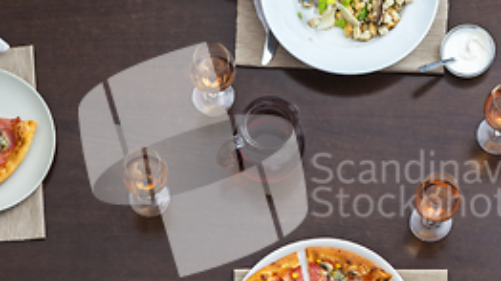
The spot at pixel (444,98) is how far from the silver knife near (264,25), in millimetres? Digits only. 345
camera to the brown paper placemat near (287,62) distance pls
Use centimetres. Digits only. 152.3
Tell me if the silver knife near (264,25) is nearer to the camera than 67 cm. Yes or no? No.
